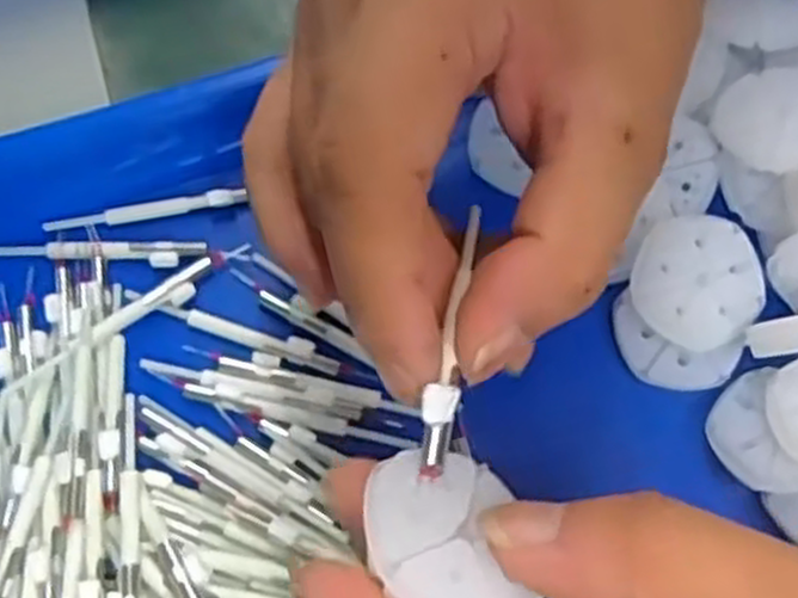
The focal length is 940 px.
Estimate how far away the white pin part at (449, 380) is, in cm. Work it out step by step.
Opposite edges: (469, 209), (430, 476)
Real size ≈ 5.6 cm
Apparent size = √((469 − 430)² + (476 − 209)²) = 270 px
Depth = focal length × real size / apparent size = 940 × 5.6 / 270 = 19.5 cm
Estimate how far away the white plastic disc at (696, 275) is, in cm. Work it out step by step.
Opposite edges: (627, 288), (766, 288)
Real size ≈ 4.0 cm
Apparent size = 766 − 627 = 139 px
Depth = focal length × real size / apparent size = 940 × 4.0 / 139 = 27.1 cm
